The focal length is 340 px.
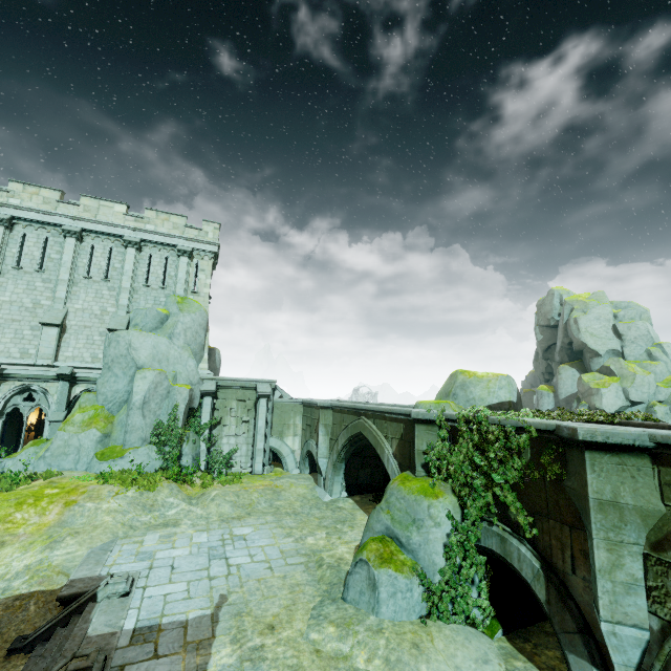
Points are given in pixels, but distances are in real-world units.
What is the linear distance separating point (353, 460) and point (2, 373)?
1940 centimetres

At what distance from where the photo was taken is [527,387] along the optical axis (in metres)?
65.1

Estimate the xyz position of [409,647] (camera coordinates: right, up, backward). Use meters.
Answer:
(1.58, -6.66, -7.17)

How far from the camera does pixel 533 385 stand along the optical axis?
212 feet

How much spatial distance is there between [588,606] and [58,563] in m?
14.2

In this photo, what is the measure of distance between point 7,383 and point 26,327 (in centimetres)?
314

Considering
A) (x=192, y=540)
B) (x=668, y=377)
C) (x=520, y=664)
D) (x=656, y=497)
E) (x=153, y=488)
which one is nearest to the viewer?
(x=656, y=497)

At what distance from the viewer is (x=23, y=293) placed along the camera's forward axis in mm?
19250

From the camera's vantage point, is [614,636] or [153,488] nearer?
[614,636]

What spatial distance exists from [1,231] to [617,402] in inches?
1926

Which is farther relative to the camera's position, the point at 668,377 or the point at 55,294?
the point at 668,377

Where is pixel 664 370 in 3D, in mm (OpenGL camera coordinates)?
(32268, -3448, -32938)

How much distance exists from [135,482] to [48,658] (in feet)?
28.5

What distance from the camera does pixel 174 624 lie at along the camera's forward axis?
7855mm

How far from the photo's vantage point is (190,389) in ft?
64.9

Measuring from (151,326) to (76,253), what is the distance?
6.42 metres

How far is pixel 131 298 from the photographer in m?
21.2

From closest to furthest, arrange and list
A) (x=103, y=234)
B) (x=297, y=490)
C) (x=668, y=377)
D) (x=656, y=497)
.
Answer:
(x=656, y=497)
(x=297, y=490)
(x=103, y=234)
(x=668, y=377)

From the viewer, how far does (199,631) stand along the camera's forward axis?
764 cm

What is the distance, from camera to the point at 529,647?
7531 millimetres

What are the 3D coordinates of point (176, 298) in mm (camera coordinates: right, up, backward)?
(-10327, 2420, -21812)

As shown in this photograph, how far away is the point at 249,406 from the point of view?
22.3 meters
